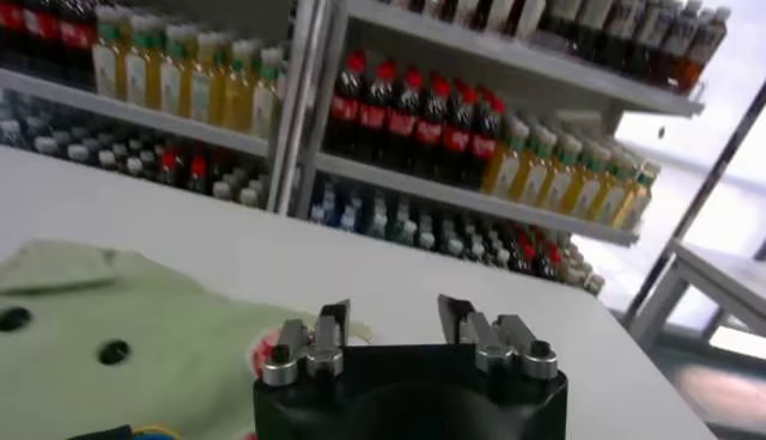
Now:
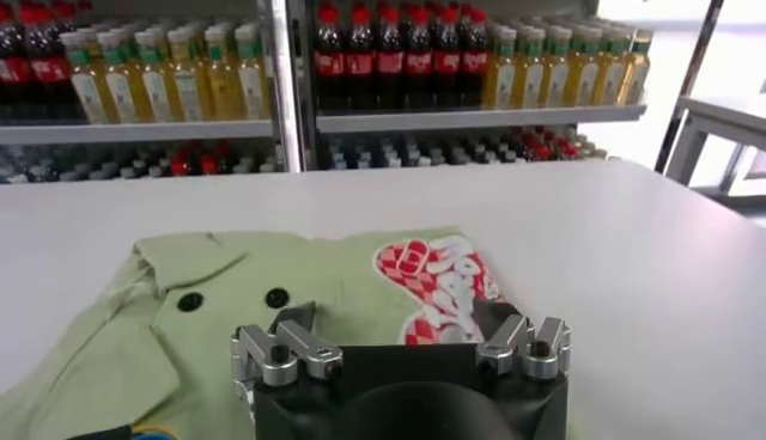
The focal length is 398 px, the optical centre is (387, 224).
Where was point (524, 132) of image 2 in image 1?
[517, 226]
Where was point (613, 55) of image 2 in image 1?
[617, 179]
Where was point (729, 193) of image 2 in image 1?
[710, 341]
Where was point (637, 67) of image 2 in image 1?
[638, 197]
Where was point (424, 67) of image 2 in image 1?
[432, 137]
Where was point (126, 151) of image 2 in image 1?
[127, 127]
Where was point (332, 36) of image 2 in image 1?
[352, 82]
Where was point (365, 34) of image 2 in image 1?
[385, 90]
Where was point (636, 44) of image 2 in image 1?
[641, 175]
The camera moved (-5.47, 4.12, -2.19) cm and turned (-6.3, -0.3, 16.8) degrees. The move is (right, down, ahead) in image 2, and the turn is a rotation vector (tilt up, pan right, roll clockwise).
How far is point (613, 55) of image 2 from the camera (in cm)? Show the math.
Match in image 1: (617, 179)
Lens distortion: small
Corrected for the turn = (617, 179) rotated by (6.3, 0.3, -16.8) degrees = (596, 67)
Parallax in x = 596 - 613 = -17 px
Pixels from centre = 596 - 387 = 209 px
Depth = (focal length · move right - pixels from centre · move ahead) / parallax = (398 · (-5.47) - 209 · (-2.19)) / (-17) = (-2177.06 - (-457.71)) / (-17) = -1719.35 / (-17) = 101.1 cm
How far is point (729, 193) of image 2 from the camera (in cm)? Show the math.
Match in image 1: (710, 341)
Lens distortion: small
Corrected for the turn = (710, 341) rotated by (6.3, 0.3, -16.8) degrees = (723, 199)
Parallax in x = 723 - 729 = -6 px, too small to triangulate
Depth ≈ 208.5 cm
